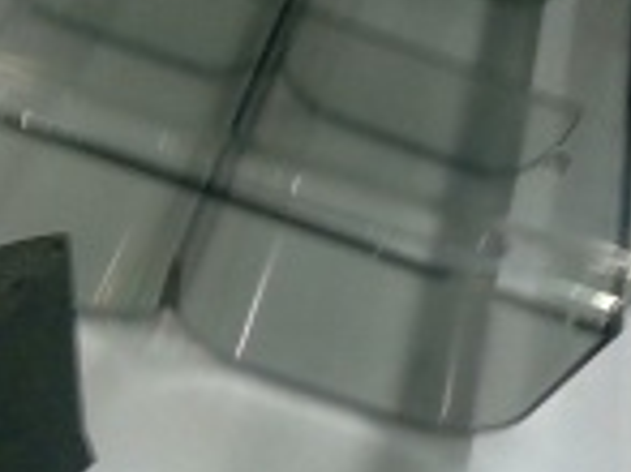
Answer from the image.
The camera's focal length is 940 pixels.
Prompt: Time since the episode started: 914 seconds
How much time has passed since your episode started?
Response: 914 seconds have passed since the episode started.

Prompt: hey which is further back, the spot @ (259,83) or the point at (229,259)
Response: The spot @ (259,83).

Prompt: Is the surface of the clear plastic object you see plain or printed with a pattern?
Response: It looks plain, with only glossy streaks of reflected light and no printed pattern.

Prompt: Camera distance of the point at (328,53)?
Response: 205 mm.

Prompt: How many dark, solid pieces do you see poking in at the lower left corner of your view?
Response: Just one

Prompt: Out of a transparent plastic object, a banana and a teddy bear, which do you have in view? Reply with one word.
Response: Plastic

